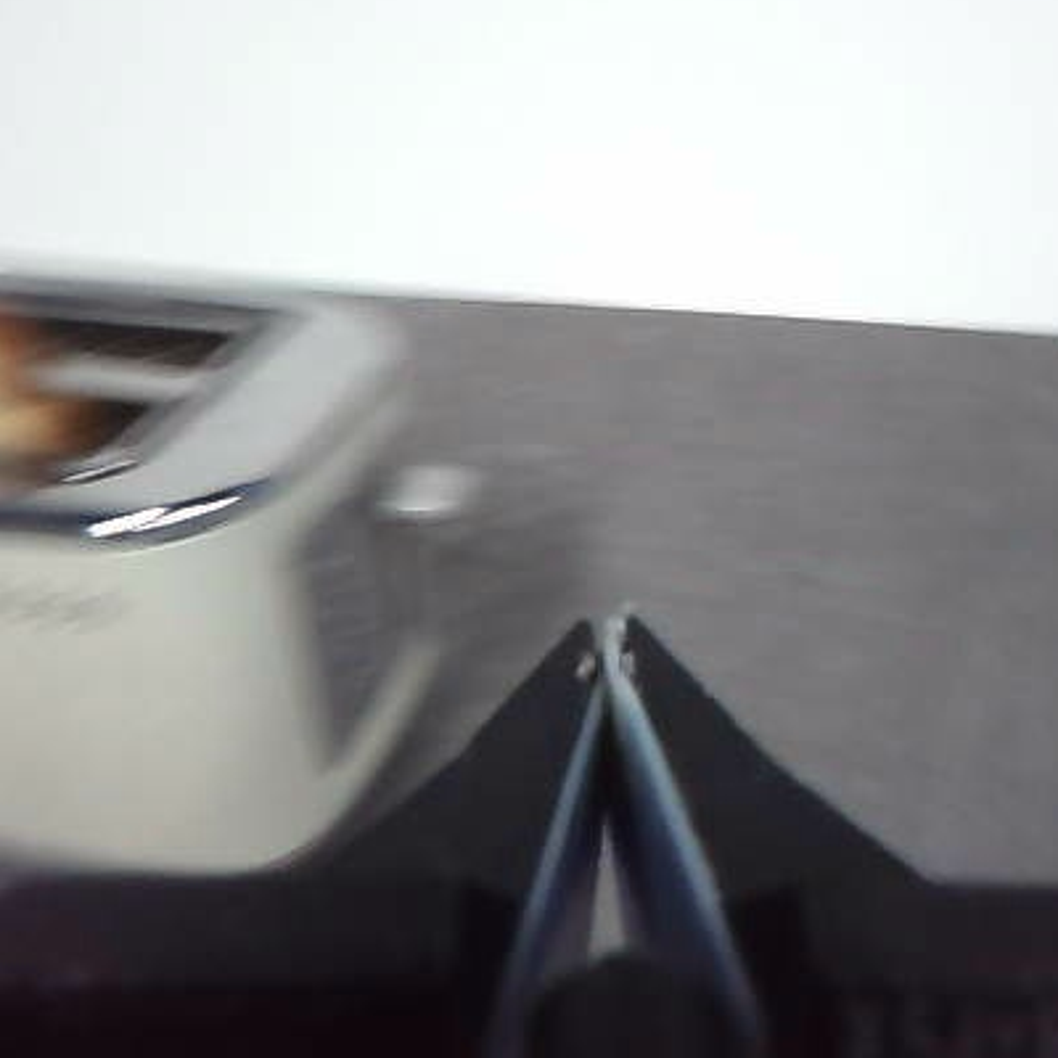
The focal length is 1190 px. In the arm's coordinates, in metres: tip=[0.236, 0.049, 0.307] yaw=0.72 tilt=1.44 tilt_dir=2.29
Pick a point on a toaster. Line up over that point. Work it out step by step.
Toaster: at (62, 585)
Where the gripper would land: below the picture
Offset right in the picture ≈ -0.167 m
Offset up in the picture ≈ 0.206 m
Picture right, in the arm's axes = (cos(yaw), sin(yaw)) = (cos(0.72), sin(0.72)) = (0.752, 0.659)
Picture up, in the arm's axes = (-sin(yaw), cos(yaw)) = (-0.659, 0.752)
Move = offset right * picture right + offset up * picture up = -0.167 * (0.752, 0.659) + 0.206 * (-0.659, 0.752) = (-0.261, 0.045) m
Target = tip + move = (0.236, 0.049) + (-0.261, 0.045) = (-0.025, 0.094) m
Length of the move = sqrt((-0.261)^2 + 0.045^2) = 0.265 m
Lined up to begin with (within 0.02 m)? 0.265 >= 0.02, so no
